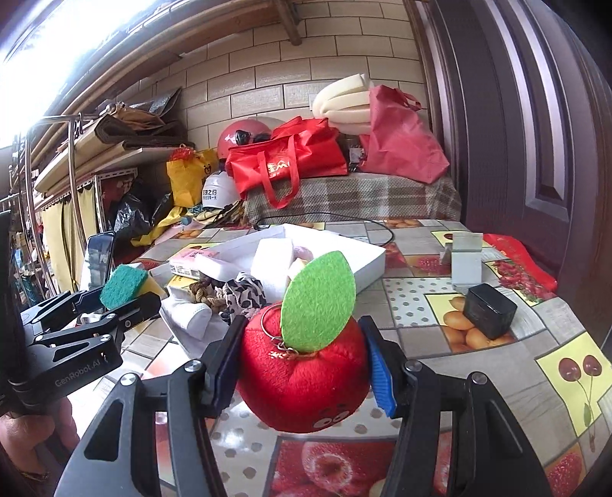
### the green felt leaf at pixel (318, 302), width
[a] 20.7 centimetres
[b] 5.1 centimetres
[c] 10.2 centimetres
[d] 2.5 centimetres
[d]

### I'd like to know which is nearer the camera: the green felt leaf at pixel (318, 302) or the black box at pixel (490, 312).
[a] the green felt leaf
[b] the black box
[a]

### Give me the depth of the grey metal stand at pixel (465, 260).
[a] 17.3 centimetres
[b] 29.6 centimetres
[b]

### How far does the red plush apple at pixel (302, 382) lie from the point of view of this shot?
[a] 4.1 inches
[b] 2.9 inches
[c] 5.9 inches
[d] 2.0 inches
[b]

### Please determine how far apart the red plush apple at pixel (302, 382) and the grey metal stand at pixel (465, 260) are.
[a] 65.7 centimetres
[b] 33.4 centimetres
[b]

